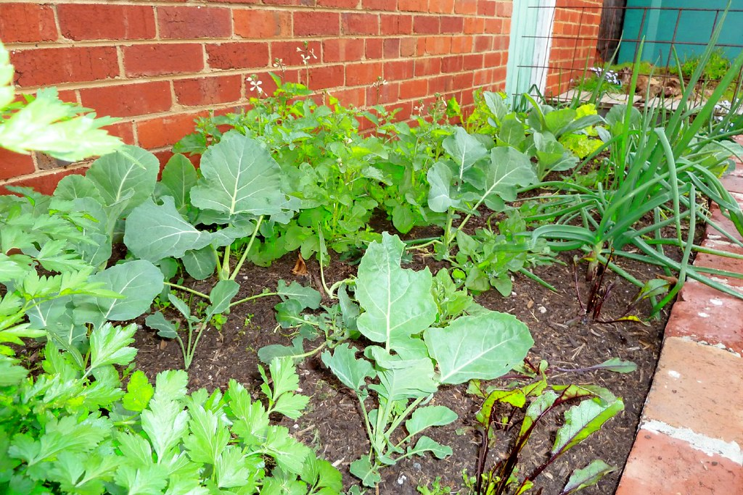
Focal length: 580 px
What distance is the red brick at (64, 65) from the camera at? Reply in plain English.
About 1.11 m.

Depth-wise, which is further back, the spot at (501, 419) or the plant stem at (246, 249)? Reply in plain English.
The plant stem at (246, 249) is farther.

I'm checking: the spot at (703, 327) further than 0.7 m from the camera? Yes or no?
yes

If I drew a straight line from the plant stem at (246, 249) to the spot at (48, 31), how long would it be? Reply in plain English.
Around 0.54 m, point to point.

How far away does the spot at (48, 31) sit from the point where this was shot? Reply in plain English.
Its depth is about 1.08 m.

For this image, determine the depth of the spot at (84, 71). Reply in plain English.
Roughly 1.14 m.

